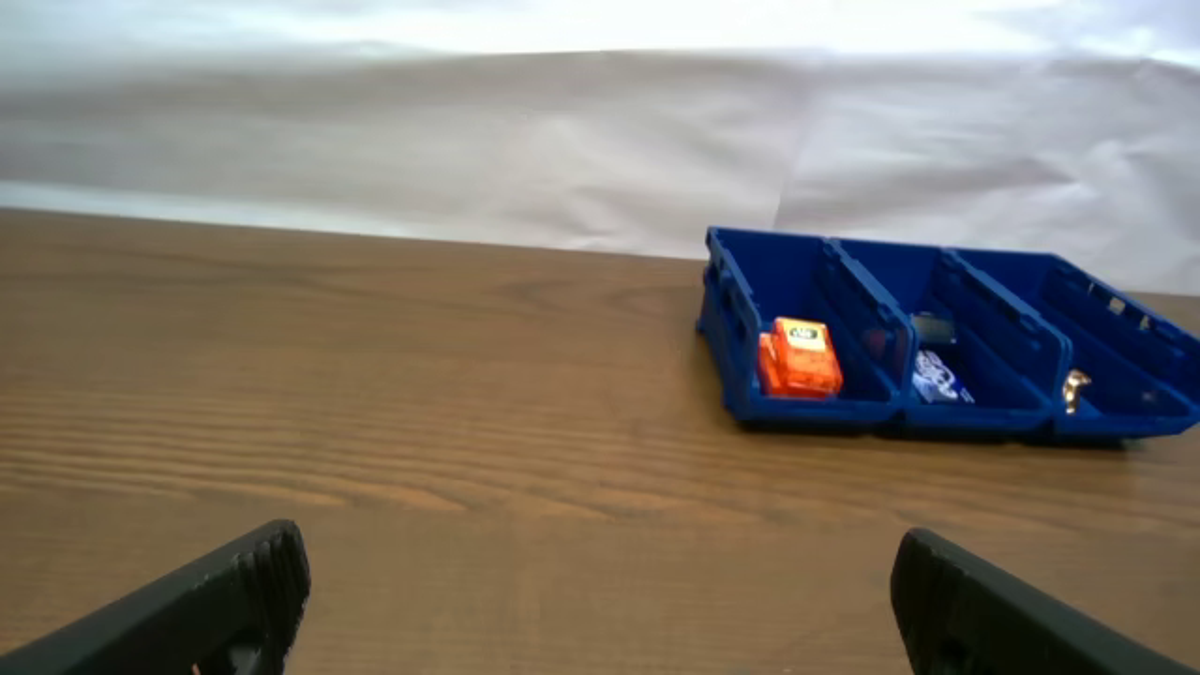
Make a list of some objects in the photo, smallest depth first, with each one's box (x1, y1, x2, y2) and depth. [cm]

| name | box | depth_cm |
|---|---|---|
| blue plastic bin | [838, 240, 1071, 435] | 40.7 |
| blue plastic bin | [958, 249, 1200, 439] | 41.0 |
| blue and white packet | [913, 349, 975, 405] | 41.7 |
| small gold metal object | [1063, 369, 1091, 414] | 44.0 |
| blue plastic bin | [698, 229, 913, 428] | 49.7 |

